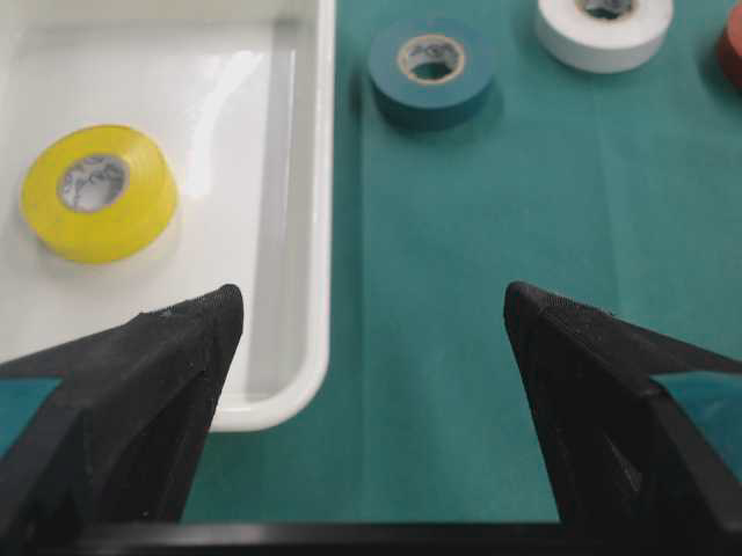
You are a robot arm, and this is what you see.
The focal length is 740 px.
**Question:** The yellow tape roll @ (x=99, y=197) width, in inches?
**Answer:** Approx. 2.8 inches.

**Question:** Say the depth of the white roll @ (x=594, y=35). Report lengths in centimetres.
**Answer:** Approx. 41.3 centimetres.

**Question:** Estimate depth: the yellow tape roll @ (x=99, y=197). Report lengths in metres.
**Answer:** Approx. 0.388 metres.

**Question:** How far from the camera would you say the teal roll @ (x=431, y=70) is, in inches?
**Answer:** Approx. 16.7 inches.

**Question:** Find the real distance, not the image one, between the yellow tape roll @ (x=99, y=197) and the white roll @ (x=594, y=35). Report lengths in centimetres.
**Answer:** Approx. 28.6 centimetres.

